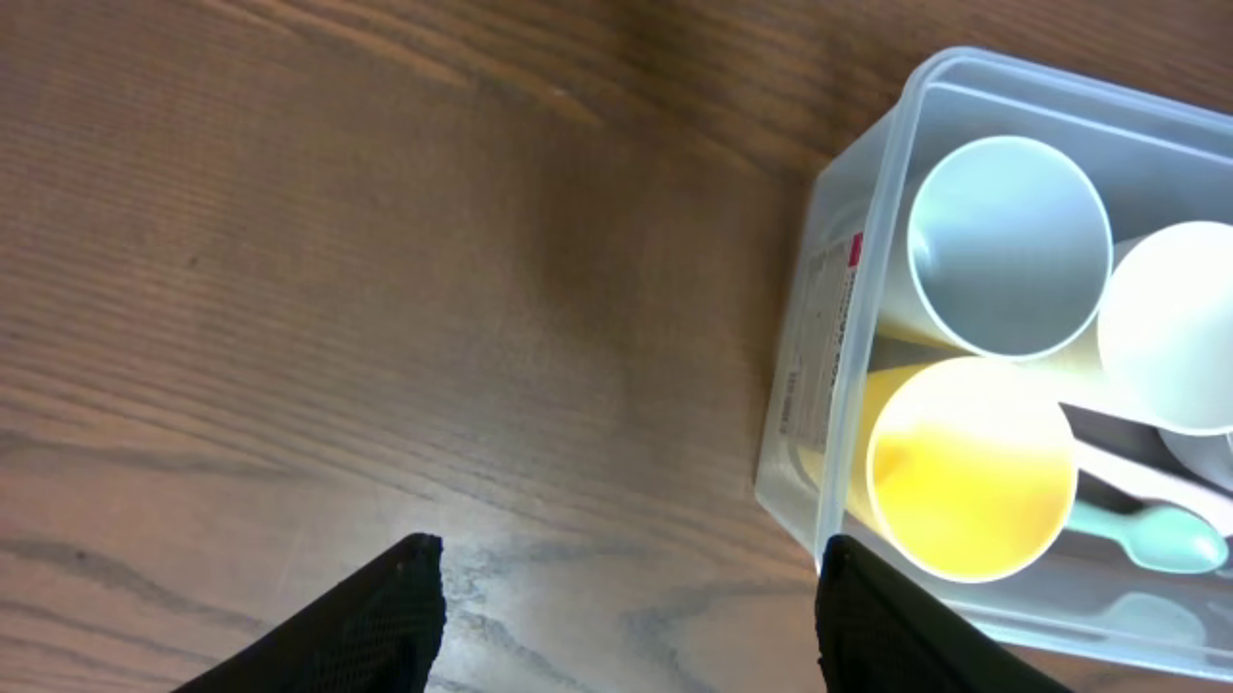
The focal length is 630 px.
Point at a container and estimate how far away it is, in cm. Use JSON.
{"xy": [1162, 181], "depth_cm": 23.1}
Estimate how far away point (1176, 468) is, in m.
0.314
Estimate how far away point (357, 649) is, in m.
0.068
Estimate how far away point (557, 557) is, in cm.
28.0
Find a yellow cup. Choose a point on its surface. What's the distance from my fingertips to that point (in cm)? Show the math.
Where the fingertips would meet: at (613, 569), depth ≈ 9.5 cm
Yellow cup: at (966, 472), depth ≈ 24.6 cm
Ahead = object depth - fingertip depth = 24.6 - 9.5 = 15.1 cm
Right of the fingertips ≈ 13.8 cm
Down from the fingertips ≈ 1.5 cm
Distance = √(ahead² + right² + down²) = √(15.1² + 13.8² + 1.5²) = 20.5 cm
